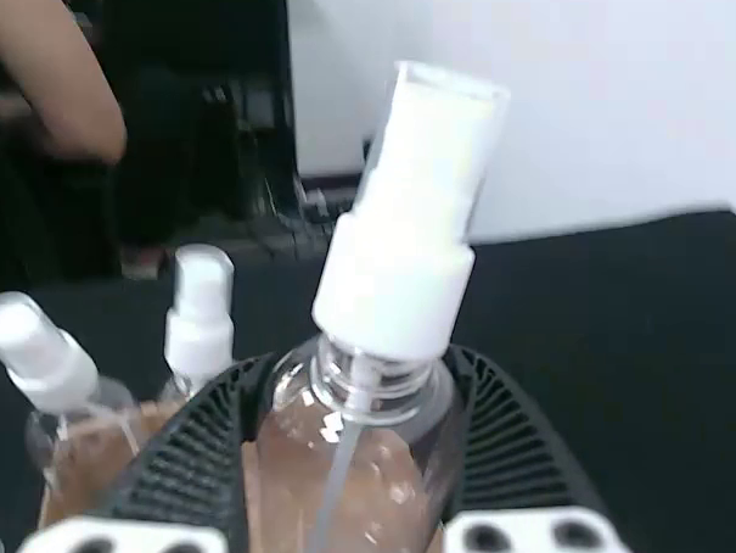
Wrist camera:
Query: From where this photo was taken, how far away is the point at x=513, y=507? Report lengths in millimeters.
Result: Somewhere near 86 millimeters.
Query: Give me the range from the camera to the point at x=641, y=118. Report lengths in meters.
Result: 0.623 meters, roughly.
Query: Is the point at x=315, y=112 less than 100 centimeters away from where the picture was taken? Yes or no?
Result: no
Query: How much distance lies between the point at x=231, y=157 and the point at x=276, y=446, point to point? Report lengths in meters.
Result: approx 1.593 meters
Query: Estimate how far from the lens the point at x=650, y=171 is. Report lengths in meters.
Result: Roughly 0.633 meters.
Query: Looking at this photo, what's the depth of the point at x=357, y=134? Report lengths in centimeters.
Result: Roughly 168.8 centimeters from the viewpoint.
